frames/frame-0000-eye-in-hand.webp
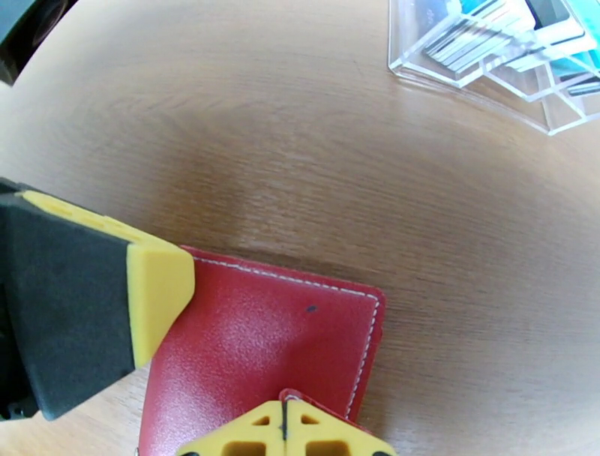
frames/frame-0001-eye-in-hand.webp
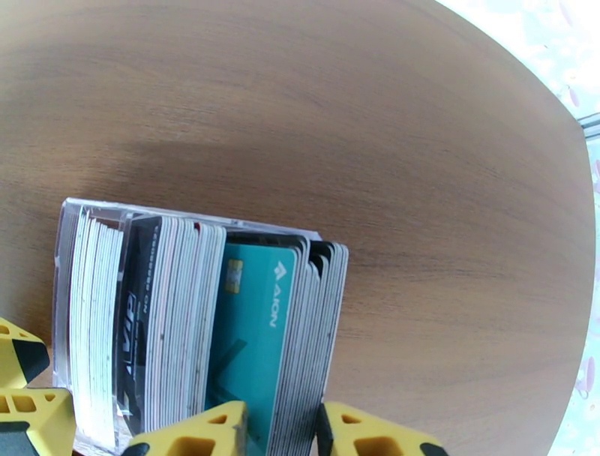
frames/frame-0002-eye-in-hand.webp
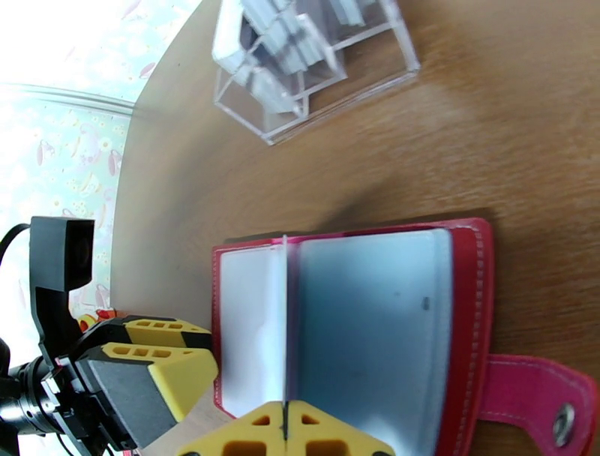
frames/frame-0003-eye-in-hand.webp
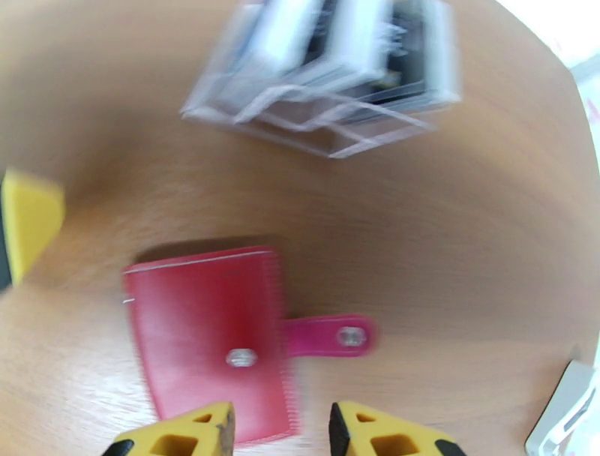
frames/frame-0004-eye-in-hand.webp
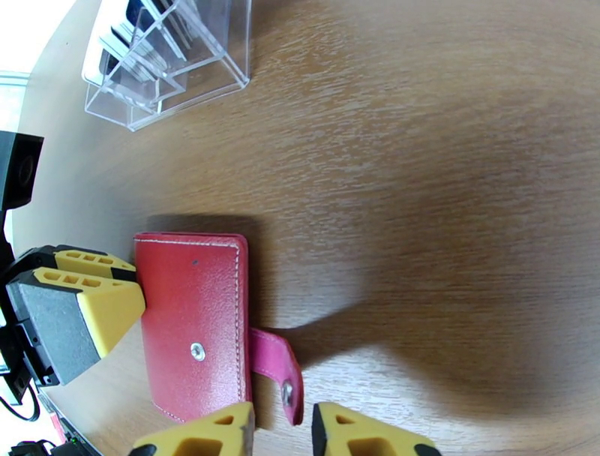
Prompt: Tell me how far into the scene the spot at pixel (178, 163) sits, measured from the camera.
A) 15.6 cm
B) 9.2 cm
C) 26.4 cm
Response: A) 15.6 cm

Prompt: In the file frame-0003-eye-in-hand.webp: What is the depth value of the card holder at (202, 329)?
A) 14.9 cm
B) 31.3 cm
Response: A) 14.9 cm

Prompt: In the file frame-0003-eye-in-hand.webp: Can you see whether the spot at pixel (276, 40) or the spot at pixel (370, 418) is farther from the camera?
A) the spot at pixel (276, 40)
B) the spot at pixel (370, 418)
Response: A) the spot at pixel (276, 40)

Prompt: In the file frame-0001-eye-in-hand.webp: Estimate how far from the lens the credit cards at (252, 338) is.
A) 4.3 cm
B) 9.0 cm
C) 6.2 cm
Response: B) 9.0 cm

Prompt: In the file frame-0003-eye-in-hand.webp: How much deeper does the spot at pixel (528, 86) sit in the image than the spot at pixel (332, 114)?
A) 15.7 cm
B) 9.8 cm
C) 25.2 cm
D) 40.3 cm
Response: B) 9.8 cm

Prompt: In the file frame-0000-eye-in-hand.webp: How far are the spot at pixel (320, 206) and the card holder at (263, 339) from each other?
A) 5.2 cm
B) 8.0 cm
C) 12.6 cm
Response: A) 5.2 cm

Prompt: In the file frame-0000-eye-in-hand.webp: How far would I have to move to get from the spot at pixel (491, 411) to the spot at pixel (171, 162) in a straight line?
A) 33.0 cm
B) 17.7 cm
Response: B) 17.7 cm

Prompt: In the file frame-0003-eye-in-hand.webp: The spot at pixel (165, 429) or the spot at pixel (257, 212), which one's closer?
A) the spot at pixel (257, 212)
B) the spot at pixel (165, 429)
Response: B) the spot at pixel (165, 429)

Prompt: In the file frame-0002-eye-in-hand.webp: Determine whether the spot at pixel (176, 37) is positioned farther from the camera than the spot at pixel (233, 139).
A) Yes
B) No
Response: A) Yes

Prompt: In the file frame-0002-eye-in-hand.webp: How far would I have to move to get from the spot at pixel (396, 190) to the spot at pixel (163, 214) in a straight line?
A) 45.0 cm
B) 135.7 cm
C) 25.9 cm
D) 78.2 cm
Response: C) 25.9 cm

